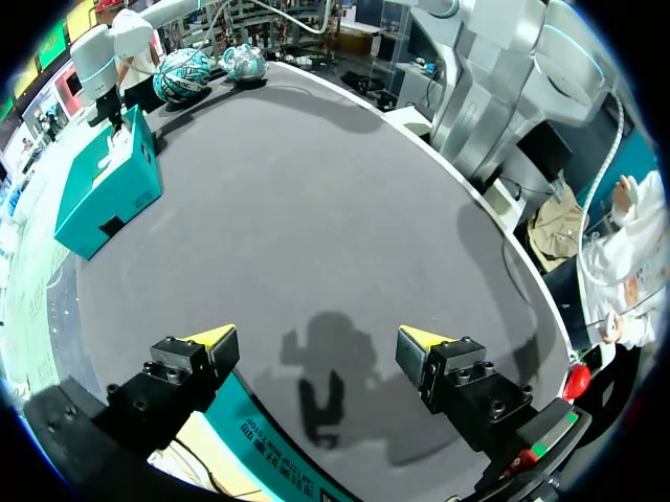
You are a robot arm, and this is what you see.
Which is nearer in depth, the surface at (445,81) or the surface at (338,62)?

The surface at (445,81) is in front.

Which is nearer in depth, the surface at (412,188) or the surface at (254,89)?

The surface at (412,188) is in front.

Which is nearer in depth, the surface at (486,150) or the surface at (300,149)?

The surface at (300,149) is in front.

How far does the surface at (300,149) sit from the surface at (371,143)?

172 millimetres or so.

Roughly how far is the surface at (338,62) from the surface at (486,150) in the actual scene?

Around 3056 millimetres, point to point.

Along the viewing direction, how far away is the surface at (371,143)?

The depth is 491 millimetres.

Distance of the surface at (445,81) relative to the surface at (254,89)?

706 millimetres or so.

